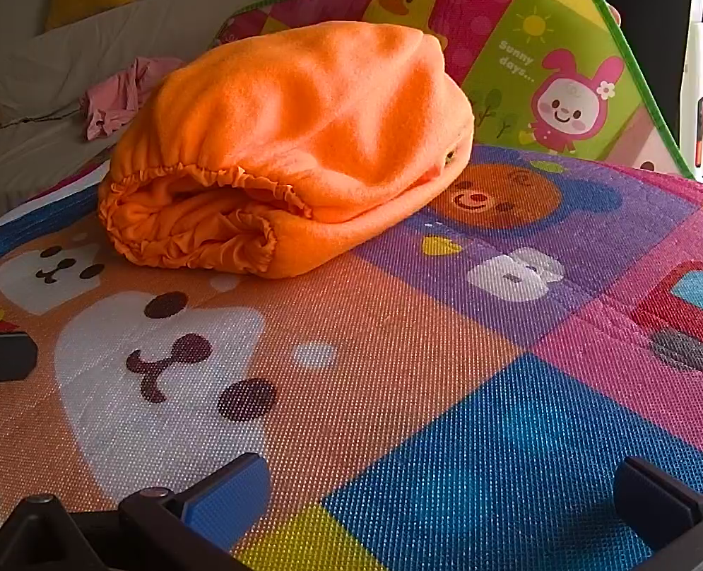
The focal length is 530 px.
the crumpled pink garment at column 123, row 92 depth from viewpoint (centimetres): 101.9
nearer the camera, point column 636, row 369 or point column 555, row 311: point column 636, row 369
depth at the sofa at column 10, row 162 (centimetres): 97.6
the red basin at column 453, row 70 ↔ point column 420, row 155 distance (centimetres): No red basin in view.
